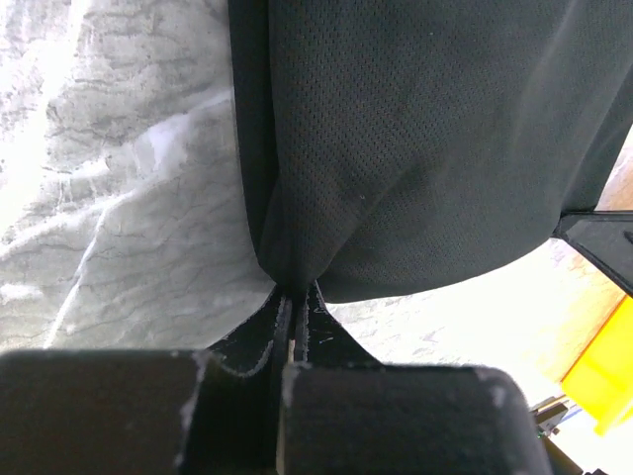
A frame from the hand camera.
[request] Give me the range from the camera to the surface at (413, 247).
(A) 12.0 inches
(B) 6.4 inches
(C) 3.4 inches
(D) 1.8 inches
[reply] (B)
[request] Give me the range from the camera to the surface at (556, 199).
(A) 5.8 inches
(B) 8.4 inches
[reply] (B)
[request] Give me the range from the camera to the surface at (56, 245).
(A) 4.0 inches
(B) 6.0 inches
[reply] (A)
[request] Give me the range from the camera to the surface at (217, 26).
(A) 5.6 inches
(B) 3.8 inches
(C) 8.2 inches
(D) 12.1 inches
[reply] (B)
